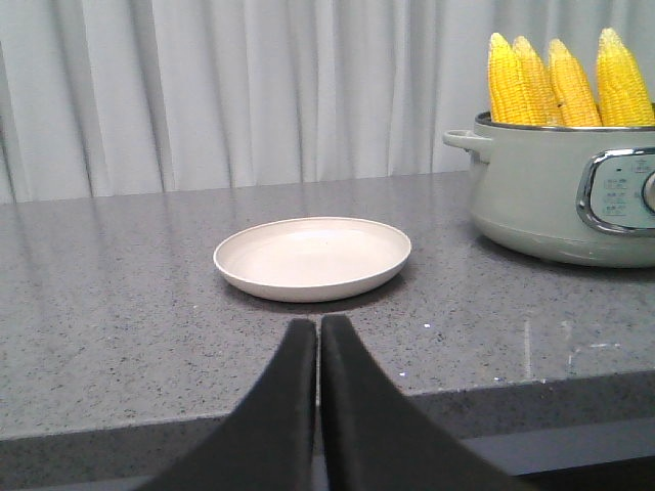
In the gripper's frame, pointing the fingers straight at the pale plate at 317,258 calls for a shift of 0.8 cm to the right and 16.1 cm down.
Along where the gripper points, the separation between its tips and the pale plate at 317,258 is 38.6 cm.
